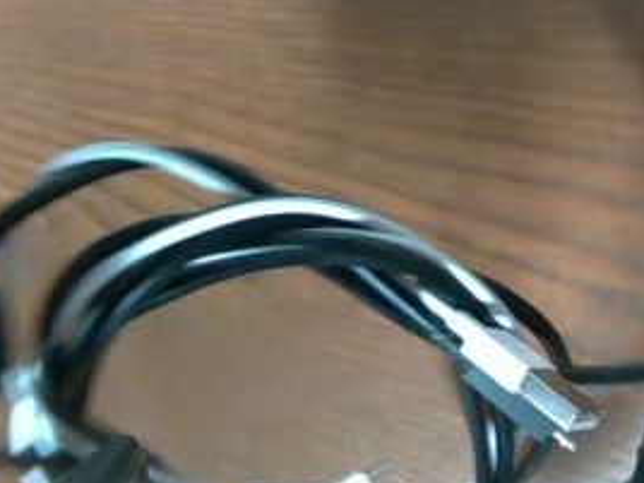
**Tell me whether the spot at (344, 376) is closer to the camera than the spot at (270, 248).
(1) Yes (2) No**
2

**Tell me how far into the scene the spot at (539, 99) sits, measured from the camera.
(1) 26.5 cm (2) 57.9 cm**
1

**Estimate how far from the lens the spot at (251, 376) is.
(1) 33.5 cm (2) 72.5 cm**
1

